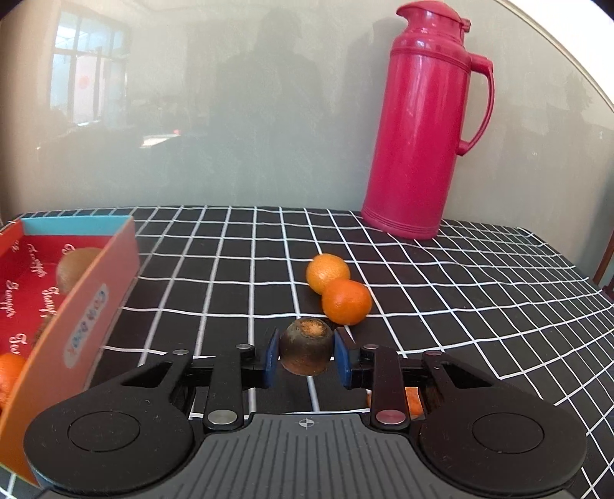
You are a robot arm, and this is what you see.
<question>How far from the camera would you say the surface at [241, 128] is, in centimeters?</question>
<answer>40.1 centimeters</answer>
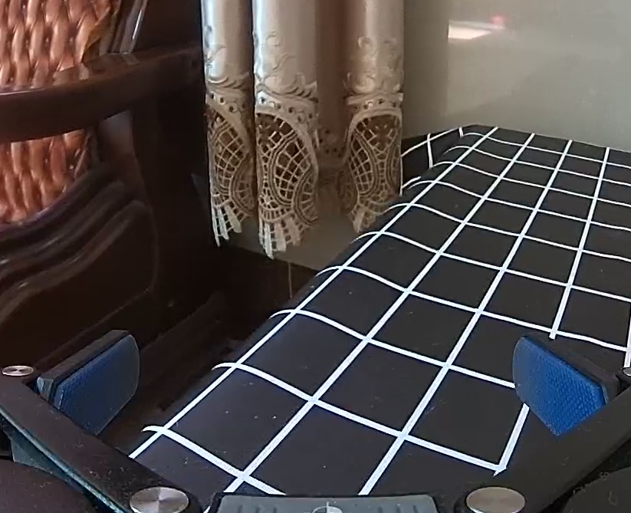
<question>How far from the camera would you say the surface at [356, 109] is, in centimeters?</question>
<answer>57.8 centimeters</answer>
